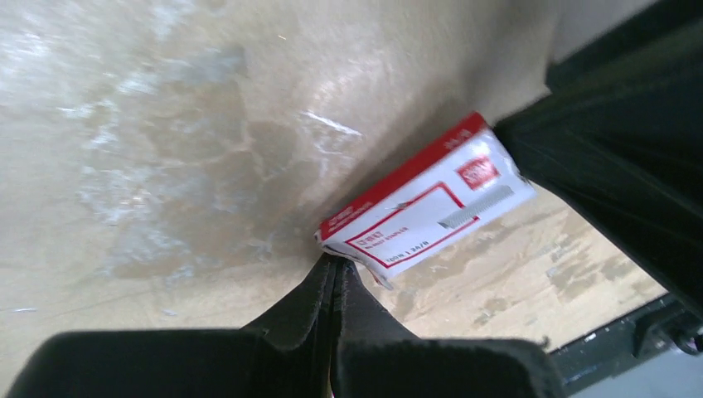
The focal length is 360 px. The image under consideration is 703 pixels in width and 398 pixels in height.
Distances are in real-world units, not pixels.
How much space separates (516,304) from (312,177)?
17.3 cm

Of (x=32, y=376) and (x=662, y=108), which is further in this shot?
(x=662, y=108)

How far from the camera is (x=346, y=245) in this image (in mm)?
133

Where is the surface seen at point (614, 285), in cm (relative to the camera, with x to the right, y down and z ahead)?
(18.6, 6.0, 25.5)

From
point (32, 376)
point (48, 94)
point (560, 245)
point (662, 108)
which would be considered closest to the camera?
point (32, 376)

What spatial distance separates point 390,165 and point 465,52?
0.045m

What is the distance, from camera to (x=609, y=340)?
309 mm

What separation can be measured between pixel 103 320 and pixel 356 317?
0.112 m

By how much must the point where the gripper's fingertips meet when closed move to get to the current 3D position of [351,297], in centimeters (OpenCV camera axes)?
(0.6, 0.1, -5.3)

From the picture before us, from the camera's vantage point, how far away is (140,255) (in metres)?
0.122

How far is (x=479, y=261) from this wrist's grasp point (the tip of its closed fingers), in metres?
0.081

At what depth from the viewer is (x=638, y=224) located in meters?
0.088

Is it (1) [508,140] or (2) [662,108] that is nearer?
(2) [662,108]

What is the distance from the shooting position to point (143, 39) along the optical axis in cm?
8.6

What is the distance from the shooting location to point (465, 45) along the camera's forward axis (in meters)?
0.112

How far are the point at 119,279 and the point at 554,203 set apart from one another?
19.0 centimetres

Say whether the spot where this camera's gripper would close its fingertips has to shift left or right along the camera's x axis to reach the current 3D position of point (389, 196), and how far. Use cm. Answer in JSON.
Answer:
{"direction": "right", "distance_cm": 1.9}

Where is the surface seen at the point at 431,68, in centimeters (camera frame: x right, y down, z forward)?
(2.4, -4.2, 11.3)

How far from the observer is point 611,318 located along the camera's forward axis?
0.292 metres

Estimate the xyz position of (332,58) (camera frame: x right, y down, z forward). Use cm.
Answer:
(-0.7, -4.1, 10.2)

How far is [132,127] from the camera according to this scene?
97 millimetres

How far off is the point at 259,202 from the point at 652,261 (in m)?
0.112

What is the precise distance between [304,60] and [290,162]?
33 millimetres

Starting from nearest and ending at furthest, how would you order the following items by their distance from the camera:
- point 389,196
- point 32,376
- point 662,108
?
point 32,376, point 662,108, point 389,196

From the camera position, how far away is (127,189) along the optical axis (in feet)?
0.351

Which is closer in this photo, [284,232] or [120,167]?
[120,167]

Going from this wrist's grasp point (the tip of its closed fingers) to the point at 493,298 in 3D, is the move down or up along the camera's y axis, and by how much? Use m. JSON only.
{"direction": "down", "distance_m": 0.033}
